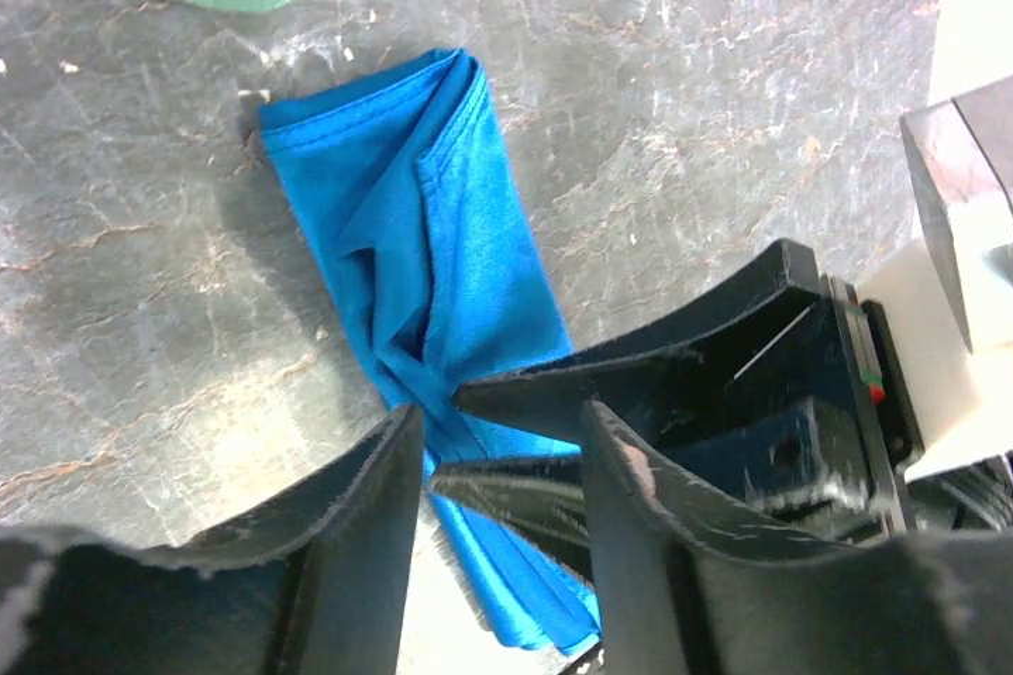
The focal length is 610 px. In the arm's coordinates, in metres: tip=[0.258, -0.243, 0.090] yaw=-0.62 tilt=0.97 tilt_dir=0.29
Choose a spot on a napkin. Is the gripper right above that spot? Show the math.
Napkin: at (421, 240)
Where the gripper would land: (342, 365)
Gap right in the image ≈ 0.021 m
Gap up in the image ≈ 0.042 m
Image right, in the arm's axes = (cos(yaw), sin(yaw)) = (cos(-0.62), sin(-0.62)) = (0.814, -0.581)
Image up, in the arm's axes = (-sin(yaw), cos(yaw)) = (0.581, 0.814)
Move = gap right * image right + gap up * image up = 0.021 * (0.814, -0.581) + 0.042 * (0.581, 0.814) = (0.041, 0.022) m
New position = tip + move = (0.258, -0.243) + (0.041, 0.022) = (0.299, -0.221) m
Length of the move = sqrt(0.041^2 + 0.022^2) = 0.047 m
Lined up (within 0.02 m)? 0.047 >= 0.02, so no
